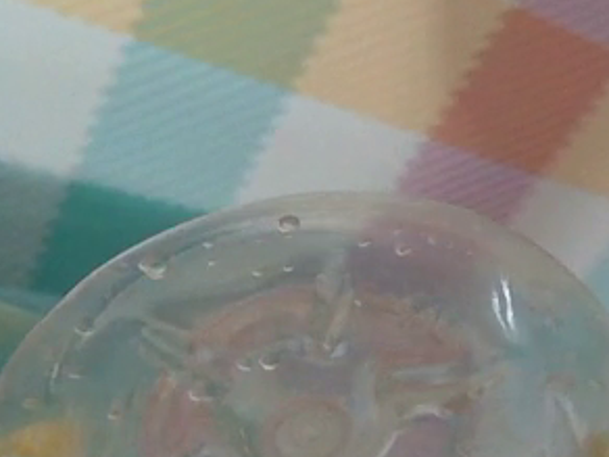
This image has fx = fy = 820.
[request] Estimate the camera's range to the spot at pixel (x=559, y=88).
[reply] around 459 millimetres
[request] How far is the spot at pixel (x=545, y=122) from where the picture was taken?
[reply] around 473 millimetres
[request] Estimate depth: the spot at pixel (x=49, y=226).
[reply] around 447 millimetres
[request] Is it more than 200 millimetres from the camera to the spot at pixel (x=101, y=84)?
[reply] yes
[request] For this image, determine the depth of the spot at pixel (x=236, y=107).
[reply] around 423 millimetres
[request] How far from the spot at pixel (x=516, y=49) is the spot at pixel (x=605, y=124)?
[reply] around 89 millimetres
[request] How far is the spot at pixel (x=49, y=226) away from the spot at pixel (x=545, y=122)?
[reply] around 286 millimetres
